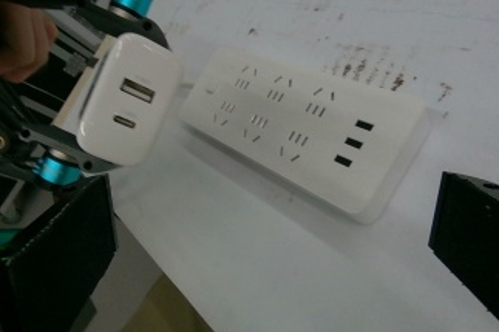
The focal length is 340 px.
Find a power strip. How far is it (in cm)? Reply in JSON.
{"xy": [332, 130], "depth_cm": 23.7}
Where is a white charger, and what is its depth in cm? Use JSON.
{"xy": [136, 79], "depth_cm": 12.0}
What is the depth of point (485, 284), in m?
0.079
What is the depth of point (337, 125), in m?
0.236
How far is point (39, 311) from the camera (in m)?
0.064
